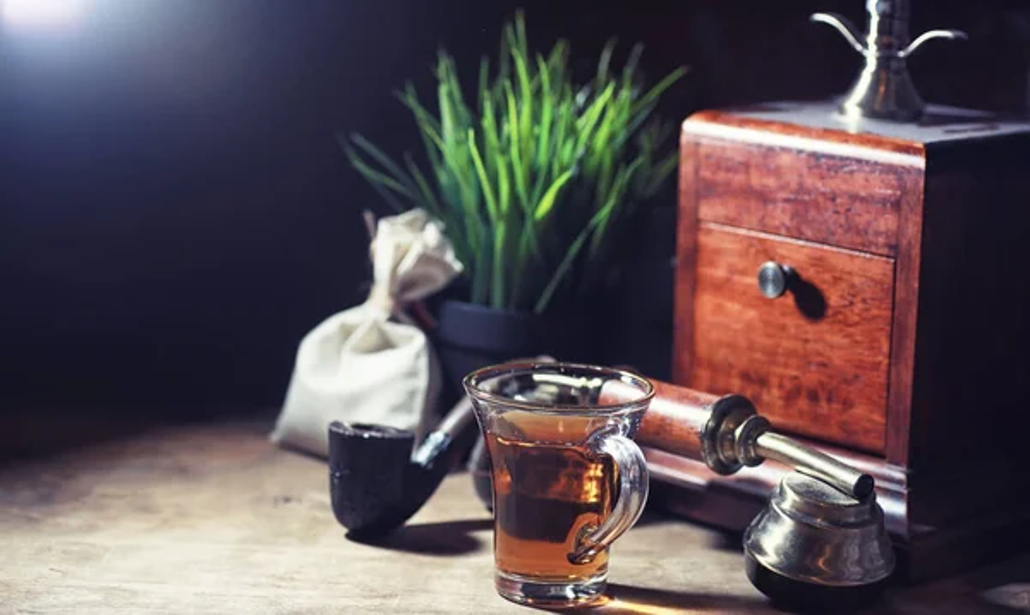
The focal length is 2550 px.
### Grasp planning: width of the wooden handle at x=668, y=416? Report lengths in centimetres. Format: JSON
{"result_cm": 2.8}

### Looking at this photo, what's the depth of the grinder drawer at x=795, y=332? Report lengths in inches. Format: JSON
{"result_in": 43.7}

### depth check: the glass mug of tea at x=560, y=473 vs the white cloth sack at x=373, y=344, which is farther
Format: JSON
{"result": "white cloth sack"}

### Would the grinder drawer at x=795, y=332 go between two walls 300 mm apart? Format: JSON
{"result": true}

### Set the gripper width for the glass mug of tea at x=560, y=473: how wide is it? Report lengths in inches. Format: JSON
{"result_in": 2.4}

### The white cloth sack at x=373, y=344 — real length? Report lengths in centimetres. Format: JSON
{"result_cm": 12.6}

